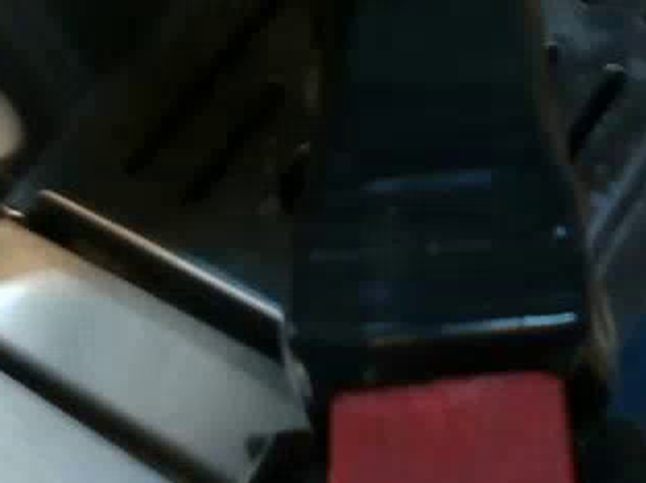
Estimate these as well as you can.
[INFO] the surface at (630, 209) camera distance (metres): 0.233
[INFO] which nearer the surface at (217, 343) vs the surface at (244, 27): surface at (217, 343)
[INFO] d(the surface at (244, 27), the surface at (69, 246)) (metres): 0.062
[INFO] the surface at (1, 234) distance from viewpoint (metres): 0.267
